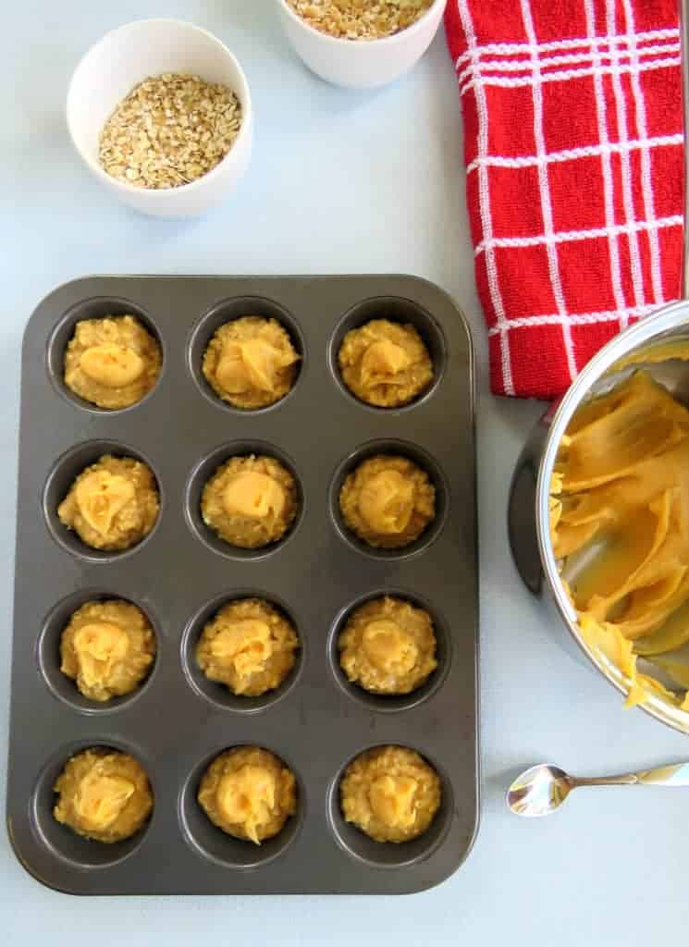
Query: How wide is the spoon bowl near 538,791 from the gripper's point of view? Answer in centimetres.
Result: 2.8 cm
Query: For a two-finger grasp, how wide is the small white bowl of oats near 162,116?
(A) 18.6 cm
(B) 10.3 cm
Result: B
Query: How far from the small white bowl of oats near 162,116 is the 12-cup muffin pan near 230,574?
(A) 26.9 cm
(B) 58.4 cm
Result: A
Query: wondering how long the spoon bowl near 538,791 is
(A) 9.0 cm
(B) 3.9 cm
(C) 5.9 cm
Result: B
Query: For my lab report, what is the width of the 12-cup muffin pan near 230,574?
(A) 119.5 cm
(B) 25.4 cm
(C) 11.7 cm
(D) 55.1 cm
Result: B
